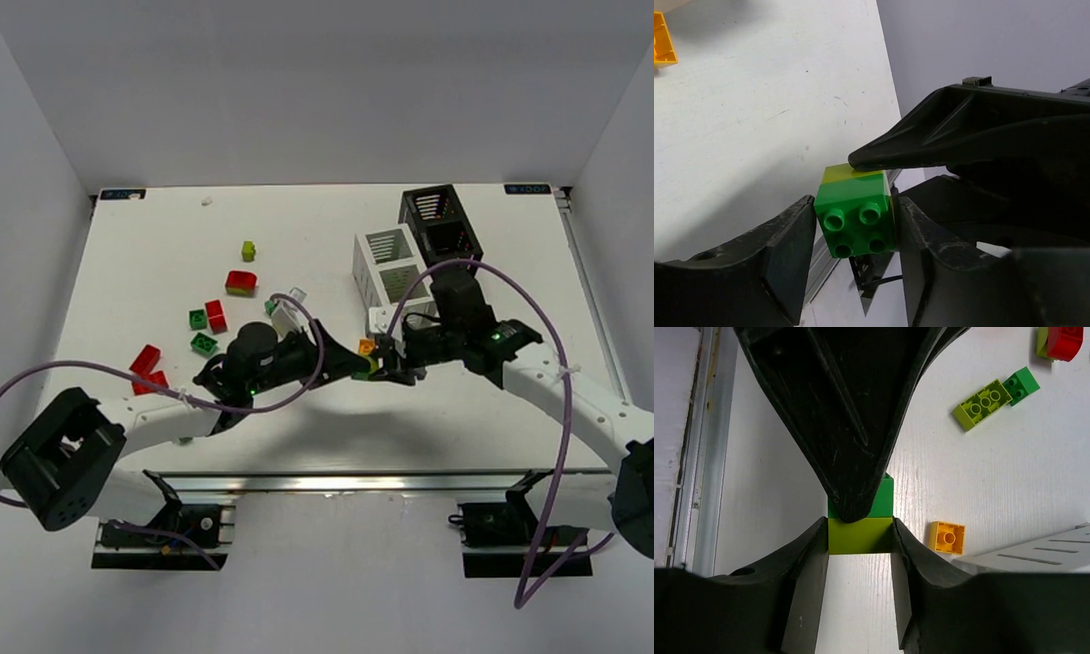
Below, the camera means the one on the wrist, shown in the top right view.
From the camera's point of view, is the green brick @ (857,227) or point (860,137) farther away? point (860,137)
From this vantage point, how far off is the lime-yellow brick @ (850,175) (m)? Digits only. 0.151
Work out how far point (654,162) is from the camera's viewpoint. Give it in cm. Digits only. 20.1
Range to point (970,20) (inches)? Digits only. 22.8
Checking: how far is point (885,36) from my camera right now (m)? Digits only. 0.639
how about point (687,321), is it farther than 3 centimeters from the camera yes
